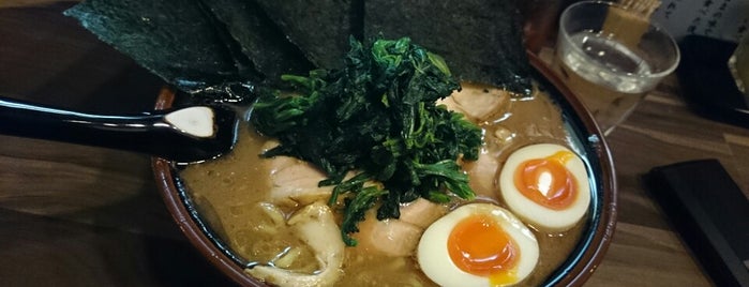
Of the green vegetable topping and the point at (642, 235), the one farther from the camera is the point at (642, 235).
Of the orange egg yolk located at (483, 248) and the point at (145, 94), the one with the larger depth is the point at (145, 94).
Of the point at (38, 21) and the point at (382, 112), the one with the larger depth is the point at (38, 21).
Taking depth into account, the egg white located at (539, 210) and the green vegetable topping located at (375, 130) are 91 mm apart.
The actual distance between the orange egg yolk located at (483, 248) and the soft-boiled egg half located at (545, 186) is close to 53 mm.
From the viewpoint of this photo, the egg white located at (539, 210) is 449 mm away.
